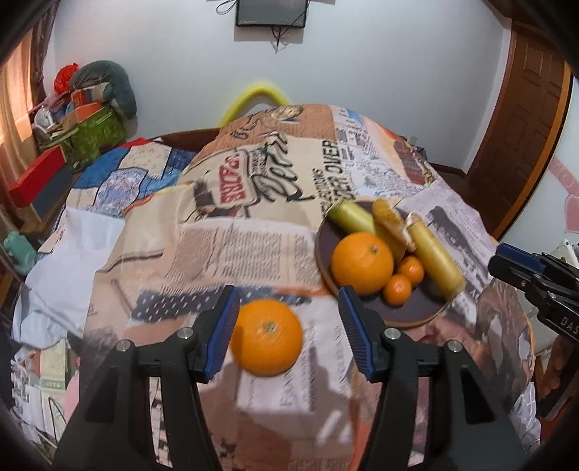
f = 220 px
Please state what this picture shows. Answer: The picture shows a table covered with a patterned cloth, on which an orange fruit rests beside a dark round plate holding several fruit-like items, with dark gripper fingers visible at the bottom.
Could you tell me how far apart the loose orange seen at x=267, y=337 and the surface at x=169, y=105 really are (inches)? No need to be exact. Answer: 61
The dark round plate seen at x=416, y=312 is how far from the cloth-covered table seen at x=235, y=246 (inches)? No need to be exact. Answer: 9
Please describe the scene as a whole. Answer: A table covered with a patterned cloth stands in a room with pale walls and a window at the back. On it are a dark round plate holding orange, green and yellow fruit-like items and a separate orange fruit. Dark gripper fingers reach in from the bottom edge, a further dark mechanical part appears at the right, and assorted items are gathered at the upper left.
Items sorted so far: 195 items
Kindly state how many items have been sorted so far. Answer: 195 items
